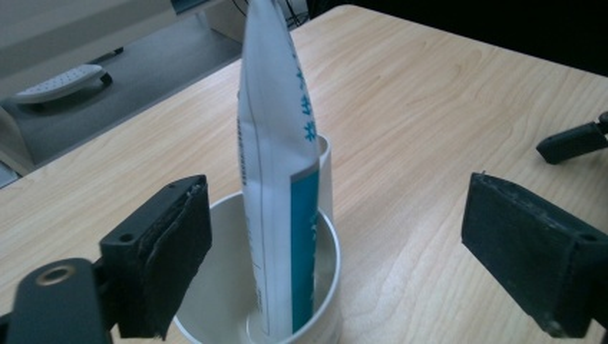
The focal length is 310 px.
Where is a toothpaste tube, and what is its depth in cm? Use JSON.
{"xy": [277, 129], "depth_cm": 12.1}
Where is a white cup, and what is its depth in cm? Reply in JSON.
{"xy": [215, 317], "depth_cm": 17.5}
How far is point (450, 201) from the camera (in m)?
0.251
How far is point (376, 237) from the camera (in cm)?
23.9
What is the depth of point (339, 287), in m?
0.130
